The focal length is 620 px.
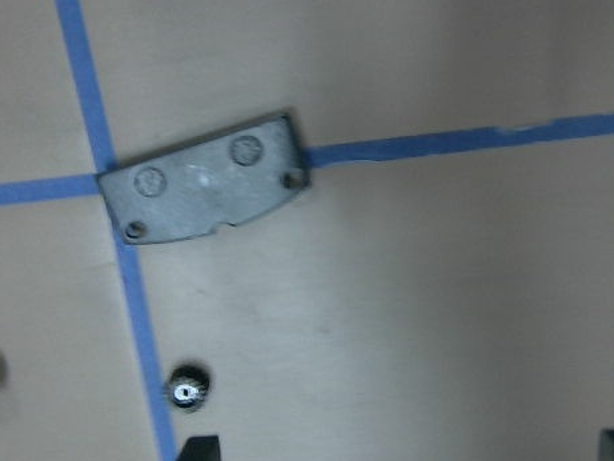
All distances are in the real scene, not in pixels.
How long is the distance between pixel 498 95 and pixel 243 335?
0.544ft

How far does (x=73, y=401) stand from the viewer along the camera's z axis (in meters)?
0.325

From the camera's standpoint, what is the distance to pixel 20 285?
306 millimetres

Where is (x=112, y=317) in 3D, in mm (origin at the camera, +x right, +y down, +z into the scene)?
(-94, 42, 309)

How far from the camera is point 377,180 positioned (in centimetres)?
28.0

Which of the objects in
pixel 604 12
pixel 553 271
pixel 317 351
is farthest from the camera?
pixel 317 351

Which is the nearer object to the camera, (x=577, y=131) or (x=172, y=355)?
(x=577, y=131)

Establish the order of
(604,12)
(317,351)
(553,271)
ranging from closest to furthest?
(604,12), (553,271), (317,351)

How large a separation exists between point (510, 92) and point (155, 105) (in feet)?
0.511

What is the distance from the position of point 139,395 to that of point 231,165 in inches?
5.21

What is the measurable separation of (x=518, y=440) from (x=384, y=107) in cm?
18.9

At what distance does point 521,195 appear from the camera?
0.912ft

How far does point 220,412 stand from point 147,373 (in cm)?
4.2

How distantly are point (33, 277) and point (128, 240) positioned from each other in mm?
55

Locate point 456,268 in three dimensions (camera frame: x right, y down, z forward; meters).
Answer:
(0.071, 0.018, 0.291)

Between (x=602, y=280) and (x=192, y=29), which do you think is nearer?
(x=192, y=29)

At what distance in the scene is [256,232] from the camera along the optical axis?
0.292 meters

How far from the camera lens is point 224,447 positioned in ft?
1.081

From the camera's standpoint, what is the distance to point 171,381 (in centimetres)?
30.8

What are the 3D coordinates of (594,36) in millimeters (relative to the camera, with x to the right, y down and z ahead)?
(123, -83, 255)

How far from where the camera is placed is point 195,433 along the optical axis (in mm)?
327

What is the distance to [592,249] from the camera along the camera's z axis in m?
0.284

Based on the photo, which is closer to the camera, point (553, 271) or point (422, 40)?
point (422, 40)
